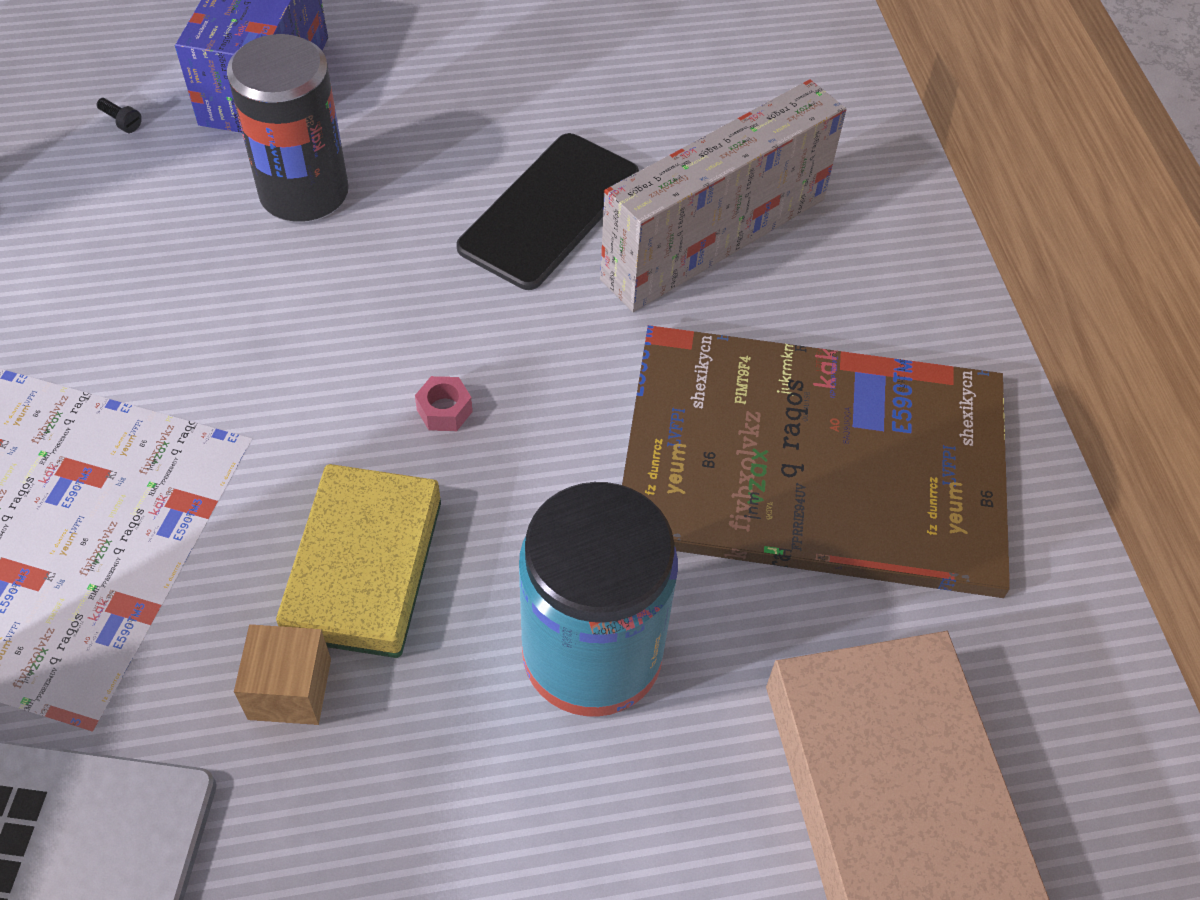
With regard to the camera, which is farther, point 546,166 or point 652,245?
point 546,166

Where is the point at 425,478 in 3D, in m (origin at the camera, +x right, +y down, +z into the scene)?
(-0.108, 0.018, 0.811)

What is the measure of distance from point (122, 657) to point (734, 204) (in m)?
0.493

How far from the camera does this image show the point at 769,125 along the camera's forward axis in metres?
0.900

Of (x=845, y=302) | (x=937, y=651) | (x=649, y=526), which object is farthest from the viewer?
(x=845, y=302)

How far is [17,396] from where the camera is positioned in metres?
0.865

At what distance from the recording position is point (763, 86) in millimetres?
1056

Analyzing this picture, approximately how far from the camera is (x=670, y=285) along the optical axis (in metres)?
0.928

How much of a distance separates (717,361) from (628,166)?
0.196 metres

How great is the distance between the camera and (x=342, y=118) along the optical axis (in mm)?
1020

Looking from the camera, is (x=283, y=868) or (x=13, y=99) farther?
(x=13, y=99)

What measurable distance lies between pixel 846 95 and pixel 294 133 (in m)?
0.445

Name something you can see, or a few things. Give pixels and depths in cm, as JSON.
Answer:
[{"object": "sponge", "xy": [362, 559], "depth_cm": 77.7}, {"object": "nut", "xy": [443, 391], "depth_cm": 86.9}]

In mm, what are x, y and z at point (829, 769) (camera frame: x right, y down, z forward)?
(123, 171, 701)

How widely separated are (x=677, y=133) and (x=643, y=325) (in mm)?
195

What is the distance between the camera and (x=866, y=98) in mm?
1053

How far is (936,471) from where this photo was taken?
2.761 feet

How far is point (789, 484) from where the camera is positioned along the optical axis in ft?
2.731
